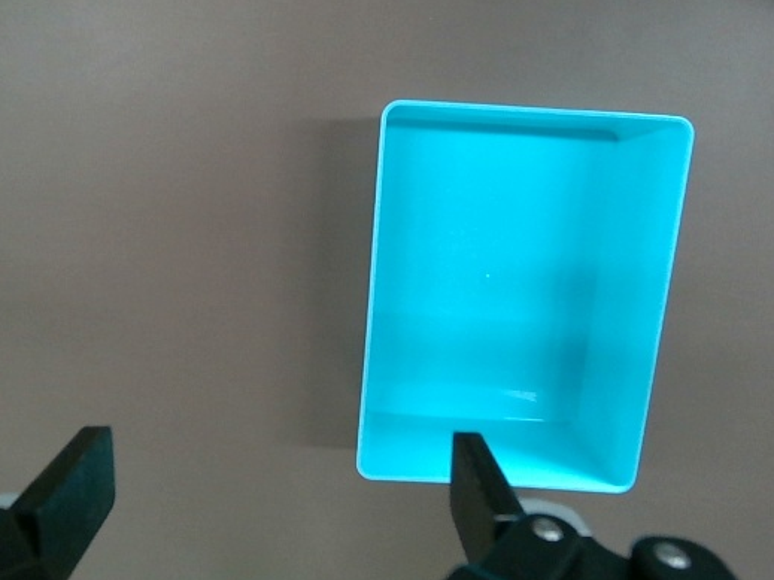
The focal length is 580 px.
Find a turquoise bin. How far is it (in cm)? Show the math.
Position in the image: (528, 221)
Opposite edges: (371, 286), (664, 308)
Size in pixels = √((664 - 371)² + (308 - 286)²) = 294 px
True size ≈ 25.2 cm
Distance = focal length × true size / size in pixels = 580 × 25.2 / 294 = 49.7 cm
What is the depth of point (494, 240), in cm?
55.7
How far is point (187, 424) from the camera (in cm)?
59.7
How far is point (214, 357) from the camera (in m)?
0.58
